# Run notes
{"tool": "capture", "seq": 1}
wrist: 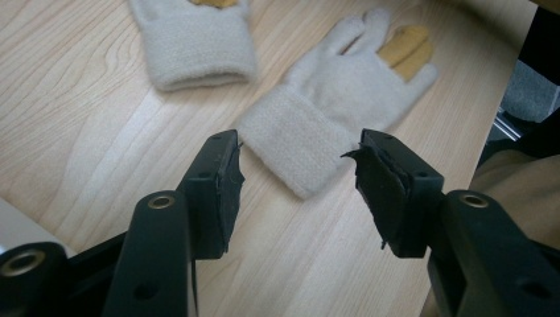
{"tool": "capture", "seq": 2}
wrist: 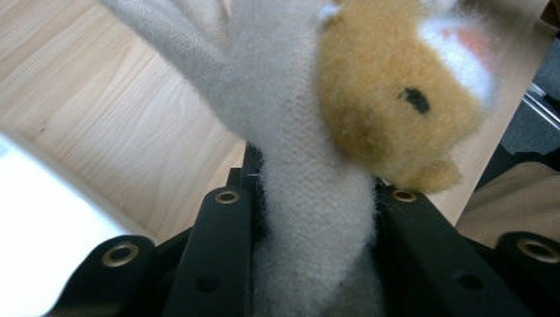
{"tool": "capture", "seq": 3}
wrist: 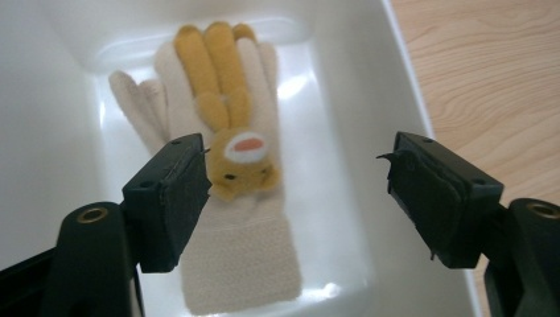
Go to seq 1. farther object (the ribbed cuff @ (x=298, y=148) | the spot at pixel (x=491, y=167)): the spot at pixel (x=491, y=167)
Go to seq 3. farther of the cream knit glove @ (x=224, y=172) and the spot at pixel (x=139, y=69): the spot at pixel (x=139, y=69)
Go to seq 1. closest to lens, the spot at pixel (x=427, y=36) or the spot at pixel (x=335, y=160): the spot at pixel (x=335, y=160)
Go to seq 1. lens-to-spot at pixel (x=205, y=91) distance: 21.1 cm
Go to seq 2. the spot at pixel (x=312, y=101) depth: 7.3 cm
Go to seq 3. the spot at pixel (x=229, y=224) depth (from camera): 20.7 cm
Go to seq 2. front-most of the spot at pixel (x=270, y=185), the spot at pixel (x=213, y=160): the spot at pixel (x=270, y=185)
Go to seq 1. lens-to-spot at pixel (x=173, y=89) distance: 20.3 cm
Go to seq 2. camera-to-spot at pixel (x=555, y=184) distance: 29.2 cm
